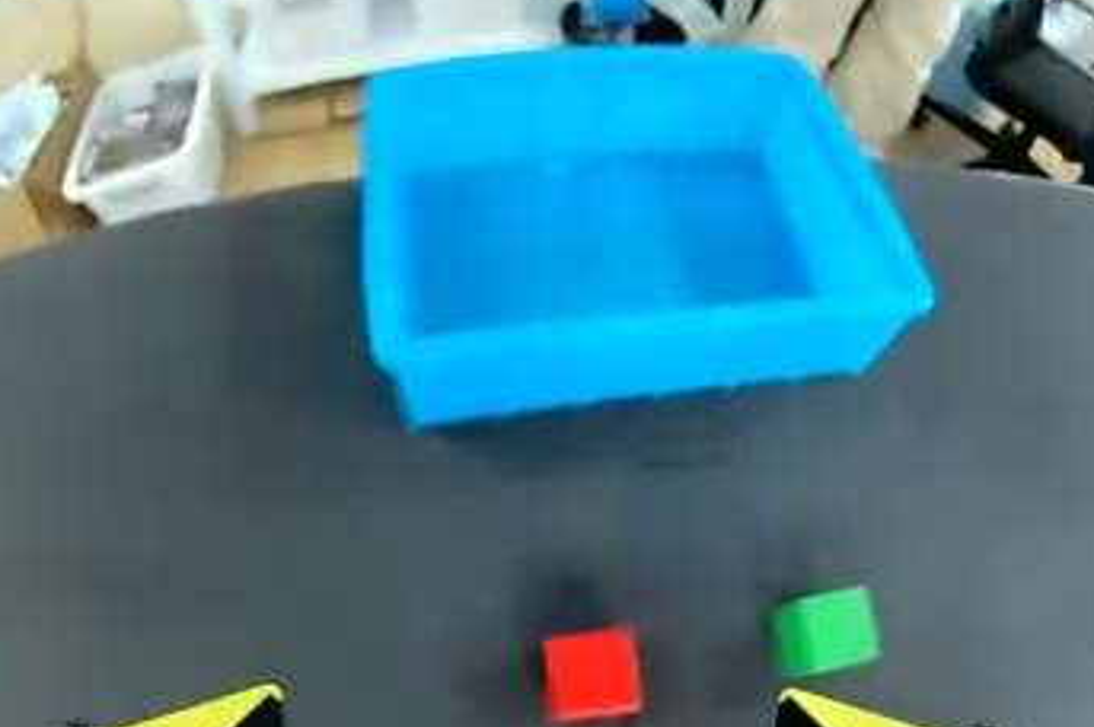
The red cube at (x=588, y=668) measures 3.3 cm across.
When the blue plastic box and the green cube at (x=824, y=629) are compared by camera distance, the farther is the blue plastic box.
